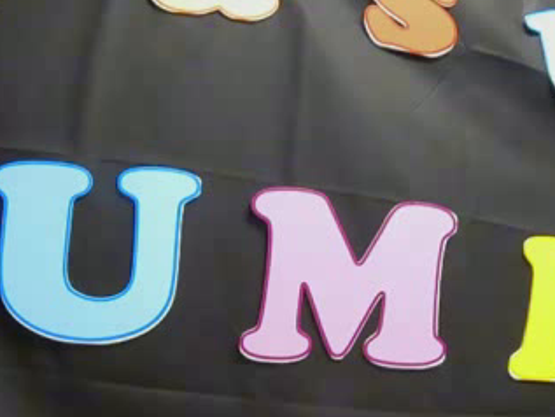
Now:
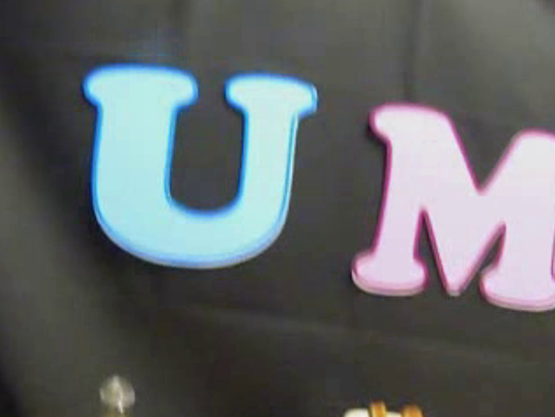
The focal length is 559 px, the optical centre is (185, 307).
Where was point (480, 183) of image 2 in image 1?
[358, 255]
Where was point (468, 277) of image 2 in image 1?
[351, 344]
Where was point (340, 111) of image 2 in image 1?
[223, 195]
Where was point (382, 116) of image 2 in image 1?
[262, 199]
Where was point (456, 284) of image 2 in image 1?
[339, 351]
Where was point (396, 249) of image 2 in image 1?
[280, 322]
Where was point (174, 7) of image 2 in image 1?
[73, 100]
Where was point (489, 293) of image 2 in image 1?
[373, 357]
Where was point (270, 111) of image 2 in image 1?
[158, 199]
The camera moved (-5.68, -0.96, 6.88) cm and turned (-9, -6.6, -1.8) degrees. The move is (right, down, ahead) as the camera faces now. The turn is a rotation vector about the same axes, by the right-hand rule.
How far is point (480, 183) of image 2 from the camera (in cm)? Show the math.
Same point in image 1: (358, 255)
Lens distortion: too large to triangulate
Estimated depth: about 71.7 cm
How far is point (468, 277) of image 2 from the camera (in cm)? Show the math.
Same point in image 1: (351, 344)
Lens distortion: too large to triangulate
Estimated depth: about 73.5 cm
